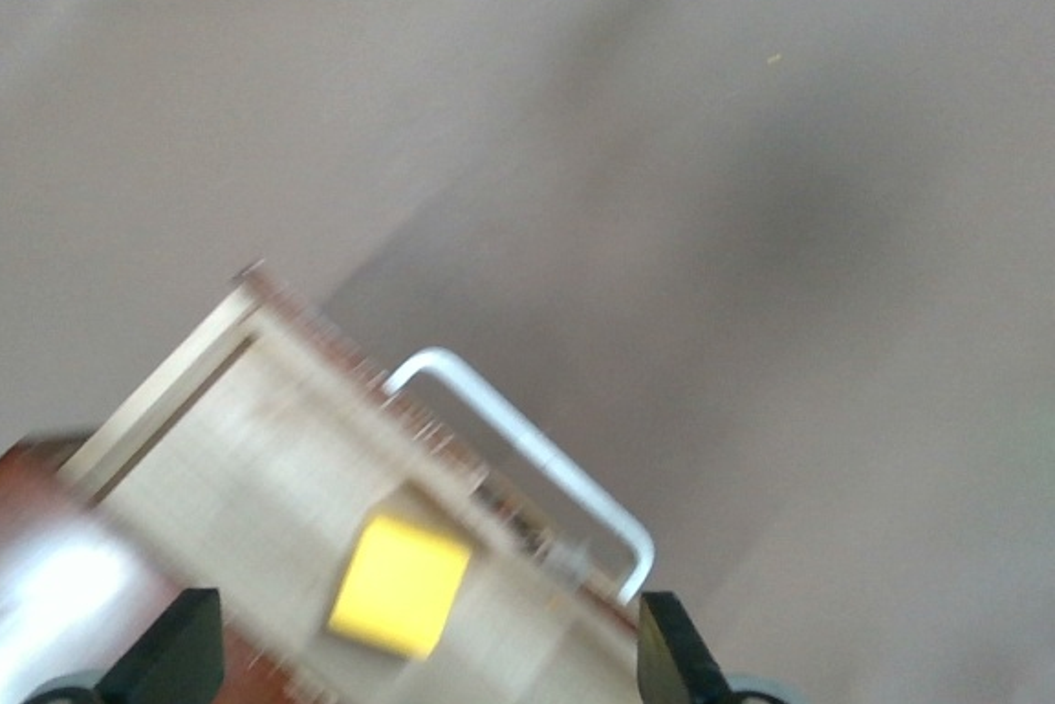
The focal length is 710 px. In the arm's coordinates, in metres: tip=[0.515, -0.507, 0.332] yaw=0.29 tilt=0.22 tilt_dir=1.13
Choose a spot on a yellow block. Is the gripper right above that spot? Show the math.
Yellow block: pixel (405, 572)
Spot straight below the gripper: (401, 523)
Error right in the image ≈ 0.002 m
Error up in the image ≈ -0.022 m
Image right, in the arm's axes = (cos(yaw), sin(yaw)) = (cos(0.29), sin(0.29)) = (0.958, 0.286)
Image up, in the arm's axes = (-sin(yaw), cos(yaw)) = (-0.286, 0.958)
Move = error right × image right + error up × image up = 0.002 × (0.958, 0.286) + (-0.022) × (-0.286, 0.958) = (0.008, -0.021) m
Target = tip + move = (0.515, -0.507) + (0.008, -0.021) = (0.523, -0.528) m
Distance to move = √(0.008² + (-0.021)²) = 0.022 m
Lined up (within 0.02 m)? 0.022 ≥ 0.02, so no
